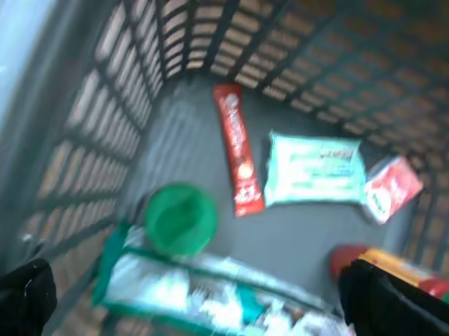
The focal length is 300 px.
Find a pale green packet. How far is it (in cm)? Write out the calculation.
Position in the image: (316, 168)
Edges: (267, 169), (364, 169)
Apparent span = 364 - 267 = 97 px
Real span ≈ 12.0 cm
Distance from the camera = focal length · real span / apparent span = 300 · 12.0 / 97 = 37.1 cm
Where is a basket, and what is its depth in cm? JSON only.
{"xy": [85, 126], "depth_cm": 16.6}
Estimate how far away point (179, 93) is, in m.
0.35
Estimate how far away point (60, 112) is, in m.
0.13
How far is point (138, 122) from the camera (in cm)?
29.4
